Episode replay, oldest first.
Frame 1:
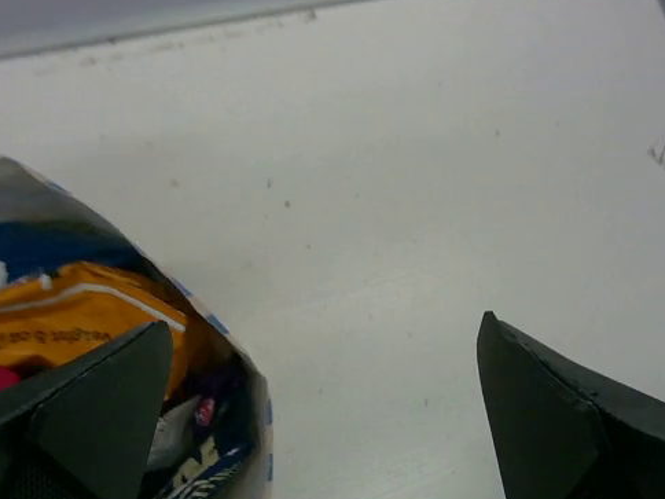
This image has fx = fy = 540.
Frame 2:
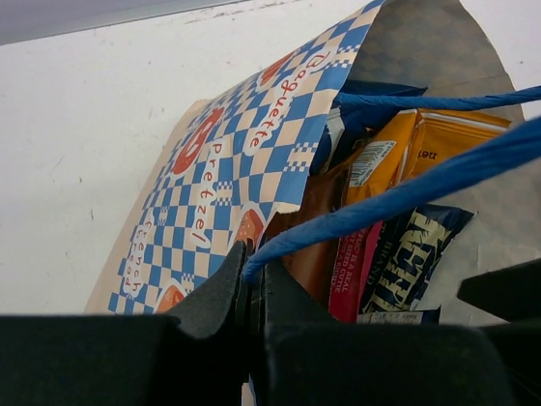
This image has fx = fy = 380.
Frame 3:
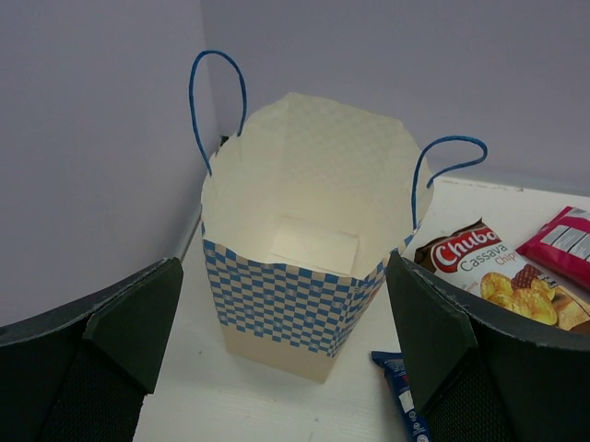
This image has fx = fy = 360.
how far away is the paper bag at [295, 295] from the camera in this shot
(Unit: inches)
13.9

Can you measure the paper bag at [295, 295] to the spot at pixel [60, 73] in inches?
12.5

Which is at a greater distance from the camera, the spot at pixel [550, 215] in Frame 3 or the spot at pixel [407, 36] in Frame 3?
spot at pixel [550, 215] in Frame 3

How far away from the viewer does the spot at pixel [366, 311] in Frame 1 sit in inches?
20.2

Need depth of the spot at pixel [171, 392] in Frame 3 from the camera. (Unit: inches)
19.7

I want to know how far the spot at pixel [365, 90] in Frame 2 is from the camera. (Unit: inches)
9.1

